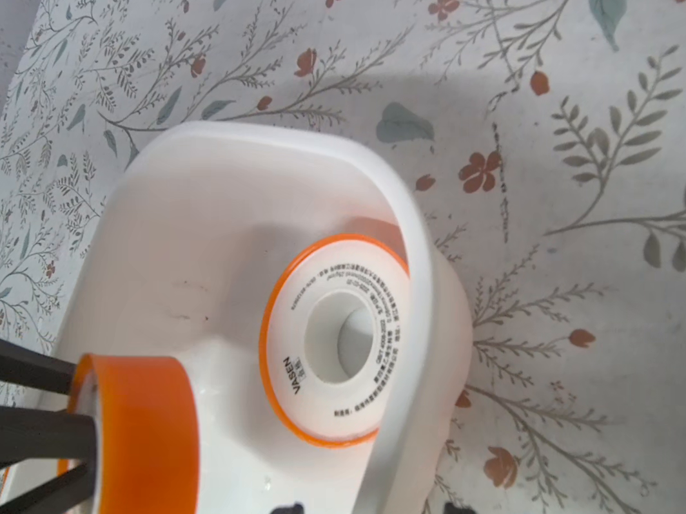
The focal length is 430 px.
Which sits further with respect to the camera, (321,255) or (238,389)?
(238,389)

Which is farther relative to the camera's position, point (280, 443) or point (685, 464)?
point (280, 443)

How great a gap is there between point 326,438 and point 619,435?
92mm

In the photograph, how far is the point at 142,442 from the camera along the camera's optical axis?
5.16 inches

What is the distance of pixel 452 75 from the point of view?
189mm

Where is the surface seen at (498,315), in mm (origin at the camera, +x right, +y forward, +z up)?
(56, 151, -20)

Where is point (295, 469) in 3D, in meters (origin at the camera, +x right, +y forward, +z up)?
(-0.020, 0.182, -0.086)

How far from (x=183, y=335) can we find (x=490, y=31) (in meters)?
0.194

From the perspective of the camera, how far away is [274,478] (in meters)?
0.187

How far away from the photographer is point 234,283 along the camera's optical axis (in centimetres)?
23.1

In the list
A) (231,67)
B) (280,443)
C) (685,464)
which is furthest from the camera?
(231,67)

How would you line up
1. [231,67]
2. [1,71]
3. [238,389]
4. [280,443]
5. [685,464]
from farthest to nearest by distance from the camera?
[1,71] > [231,67] > [238,389] > [280,443] > [685,464]

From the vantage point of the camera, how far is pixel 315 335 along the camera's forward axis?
0.547 feet

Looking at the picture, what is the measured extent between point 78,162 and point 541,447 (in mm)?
417

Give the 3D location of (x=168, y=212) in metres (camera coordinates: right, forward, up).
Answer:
(-0.078, 0.204, 0.018)

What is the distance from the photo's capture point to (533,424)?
134mm

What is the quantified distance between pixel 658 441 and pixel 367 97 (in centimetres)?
17.5

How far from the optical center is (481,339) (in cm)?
15.2

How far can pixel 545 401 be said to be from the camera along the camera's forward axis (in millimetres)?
134

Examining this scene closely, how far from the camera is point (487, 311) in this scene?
0.154m

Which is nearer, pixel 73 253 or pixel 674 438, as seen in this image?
pixel 674 438

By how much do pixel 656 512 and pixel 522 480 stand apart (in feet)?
0.119

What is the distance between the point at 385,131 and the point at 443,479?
14.0cm
